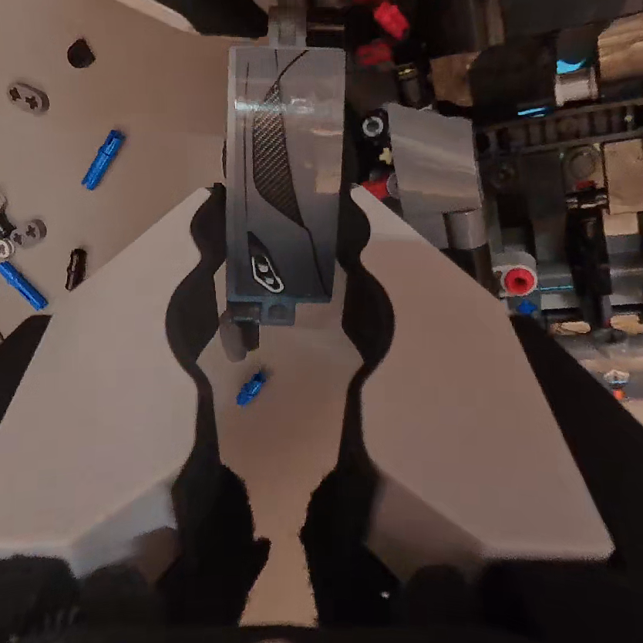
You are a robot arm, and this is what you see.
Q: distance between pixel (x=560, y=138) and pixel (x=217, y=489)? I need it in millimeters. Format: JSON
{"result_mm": 180}
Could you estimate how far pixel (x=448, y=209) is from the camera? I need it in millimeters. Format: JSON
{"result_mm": 127}
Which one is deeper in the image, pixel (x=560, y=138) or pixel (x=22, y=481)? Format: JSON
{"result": "pixel (x=560, y=138)"}
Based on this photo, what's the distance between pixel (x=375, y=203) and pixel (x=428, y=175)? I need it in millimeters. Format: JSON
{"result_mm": 14}
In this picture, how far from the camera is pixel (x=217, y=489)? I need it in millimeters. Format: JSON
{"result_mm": 247}
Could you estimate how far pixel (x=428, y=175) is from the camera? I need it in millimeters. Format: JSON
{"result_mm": 125}
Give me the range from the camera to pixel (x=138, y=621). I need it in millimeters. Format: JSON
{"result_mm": 58}
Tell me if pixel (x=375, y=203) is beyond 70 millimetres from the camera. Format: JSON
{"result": true}
